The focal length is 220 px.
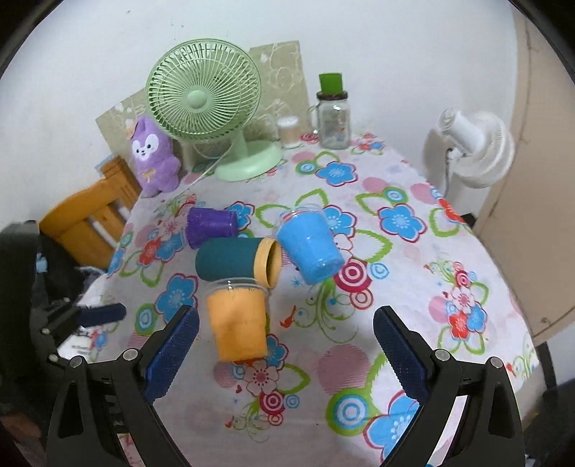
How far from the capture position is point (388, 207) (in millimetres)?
346

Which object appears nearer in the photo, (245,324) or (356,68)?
(245,324)

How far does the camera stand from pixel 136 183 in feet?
1.850

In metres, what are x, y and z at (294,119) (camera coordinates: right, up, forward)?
(0.023, 0.316, 0.490)

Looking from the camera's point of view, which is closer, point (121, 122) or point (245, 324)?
point (245, 324)

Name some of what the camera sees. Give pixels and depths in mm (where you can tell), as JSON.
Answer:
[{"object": "glass jar", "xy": [333, 119]}, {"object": "teal cup", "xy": [230, 259], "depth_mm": 268}, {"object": "orange cup", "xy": [238, 323], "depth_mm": 209}, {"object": "purple cup", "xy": [210, 227], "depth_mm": 317}, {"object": "purple plush toy", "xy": [153, 158], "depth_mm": 455}, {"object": "blue cup", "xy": [309, 246], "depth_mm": 257}]

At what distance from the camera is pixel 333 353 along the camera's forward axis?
0.224 metres

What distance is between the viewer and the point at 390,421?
157 millimetres

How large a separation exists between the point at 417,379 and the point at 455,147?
0.758m

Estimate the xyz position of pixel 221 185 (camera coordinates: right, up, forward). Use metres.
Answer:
(-0.147, 0.138, 0.481)

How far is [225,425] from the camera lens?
184 mm

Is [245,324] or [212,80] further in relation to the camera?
[212,80]

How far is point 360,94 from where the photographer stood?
0.513 metres

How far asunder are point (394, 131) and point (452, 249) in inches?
21.13

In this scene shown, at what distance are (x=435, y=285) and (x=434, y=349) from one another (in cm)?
8.8

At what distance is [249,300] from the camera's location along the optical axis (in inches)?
8.73

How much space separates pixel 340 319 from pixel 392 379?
9.8cm

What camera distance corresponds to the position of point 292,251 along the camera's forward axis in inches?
10.65
